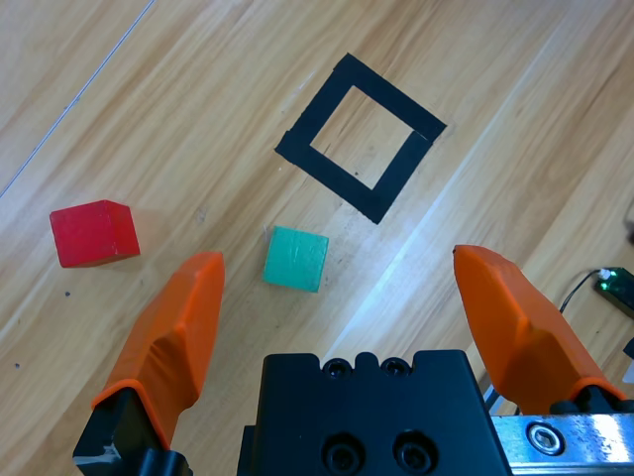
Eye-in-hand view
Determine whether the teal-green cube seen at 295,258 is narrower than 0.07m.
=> yes
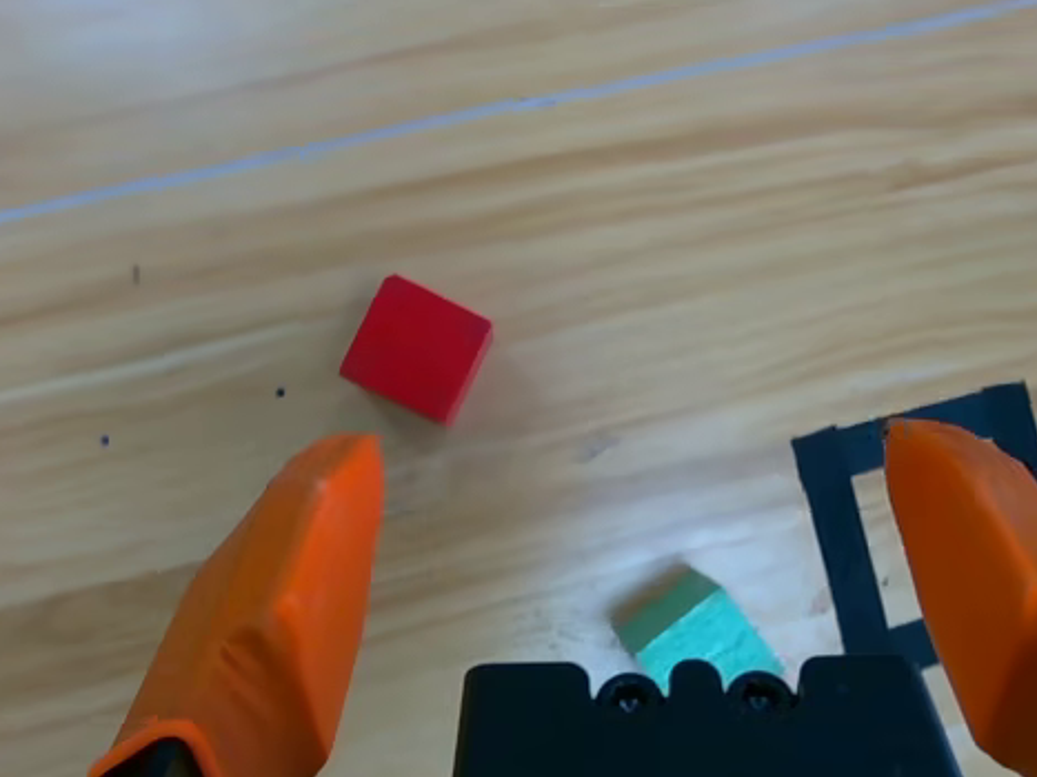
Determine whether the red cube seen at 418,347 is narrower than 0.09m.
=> yes
